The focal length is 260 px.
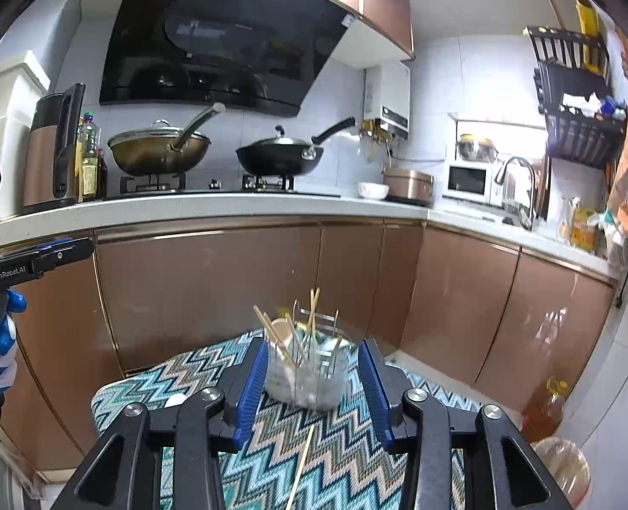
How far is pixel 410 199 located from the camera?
4.792 feet

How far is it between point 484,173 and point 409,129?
2.109ft

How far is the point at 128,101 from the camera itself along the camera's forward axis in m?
0.695

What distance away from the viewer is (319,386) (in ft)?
1.265

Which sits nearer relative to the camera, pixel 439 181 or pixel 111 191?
pixel 111 191

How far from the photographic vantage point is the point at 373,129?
1492mm

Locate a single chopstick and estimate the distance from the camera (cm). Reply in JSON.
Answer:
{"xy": [301, 469], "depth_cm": 27.6}

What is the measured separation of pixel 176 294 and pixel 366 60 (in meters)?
1.549

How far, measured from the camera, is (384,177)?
1594 mm

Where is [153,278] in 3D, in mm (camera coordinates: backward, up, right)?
(-475, -43, -333)

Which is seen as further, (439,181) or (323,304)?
(439,181)

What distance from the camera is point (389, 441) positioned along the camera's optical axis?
5.9 cm

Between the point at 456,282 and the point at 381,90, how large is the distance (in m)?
1.177

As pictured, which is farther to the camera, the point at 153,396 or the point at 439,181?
the point at 439,181

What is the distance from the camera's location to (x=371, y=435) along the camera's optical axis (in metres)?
0.351

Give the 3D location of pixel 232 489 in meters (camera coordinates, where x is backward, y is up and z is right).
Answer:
(-0.229, -0.303, -0.108)

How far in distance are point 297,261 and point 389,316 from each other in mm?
603

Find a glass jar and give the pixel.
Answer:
(307, 379)

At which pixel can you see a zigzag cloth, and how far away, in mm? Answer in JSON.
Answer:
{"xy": [350, 464], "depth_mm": 290}

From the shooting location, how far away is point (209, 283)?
56.0cm
